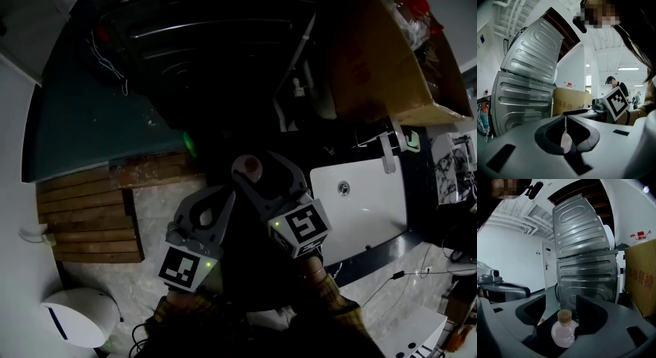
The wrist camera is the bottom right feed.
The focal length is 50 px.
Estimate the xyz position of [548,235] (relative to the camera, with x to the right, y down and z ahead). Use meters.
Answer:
(-0.851, -1.578, 2.190)

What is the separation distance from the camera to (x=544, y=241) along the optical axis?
6.929ft

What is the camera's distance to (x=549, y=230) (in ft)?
6.233

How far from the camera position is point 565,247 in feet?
1.515

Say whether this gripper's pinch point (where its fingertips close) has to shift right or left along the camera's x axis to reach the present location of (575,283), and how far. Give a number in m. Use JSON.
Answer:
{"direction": "right", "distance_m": 0.096}

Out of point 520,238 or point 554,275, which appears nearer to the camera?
point 520,238

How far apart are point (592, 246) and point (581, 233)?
0.138 m

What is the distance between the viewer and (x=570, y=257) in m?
0.445

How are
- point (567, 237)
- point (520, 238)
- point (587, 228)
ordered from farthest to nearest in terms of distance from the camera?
point (520, 238)
point (567, 237)
point (587, 228)

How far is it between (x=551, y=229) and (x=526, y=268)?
167.1 centimetres

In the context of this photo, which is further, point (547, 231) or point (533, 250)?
point (547, 231)

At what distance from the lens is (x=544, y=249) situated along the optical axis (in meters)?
2.087

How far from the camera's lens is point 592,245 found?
352 millimetres

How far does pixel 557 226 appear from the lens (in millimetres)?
488

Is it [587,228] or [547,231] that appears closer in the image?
[587,228]

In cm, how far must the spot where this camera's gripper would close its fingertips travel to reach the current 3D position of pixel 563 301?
48.7

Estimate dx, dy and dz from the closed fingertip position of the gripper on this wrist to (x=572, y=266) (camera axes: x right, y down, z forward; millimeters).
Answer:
(69, -73, 335)

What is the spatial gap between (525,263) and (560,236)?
153.6 centimetres

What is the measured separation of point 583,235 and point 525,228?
1998 mm

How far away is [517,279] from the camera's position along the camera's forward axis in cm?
111.1

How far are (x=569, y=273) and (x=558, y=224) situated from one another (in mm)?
549

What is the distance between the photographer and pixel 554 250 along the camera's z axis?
103.46 inches

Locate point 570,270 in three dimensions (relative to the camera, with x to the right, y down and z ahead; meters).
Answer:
(0.032, 0.014, 0.452)

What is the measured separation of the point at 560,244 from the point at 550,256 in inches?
81.28

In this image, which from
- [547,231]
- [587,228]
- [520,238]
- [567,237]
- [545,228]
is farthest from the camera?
[547,231]

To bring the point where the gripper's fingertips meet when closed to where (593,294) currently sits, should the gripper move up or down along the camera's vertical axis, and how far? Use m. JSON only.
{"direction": "down", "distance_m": 0.144}

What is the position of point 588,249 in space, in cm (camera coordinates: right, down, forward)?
(16.4, -13.8, 37.0)
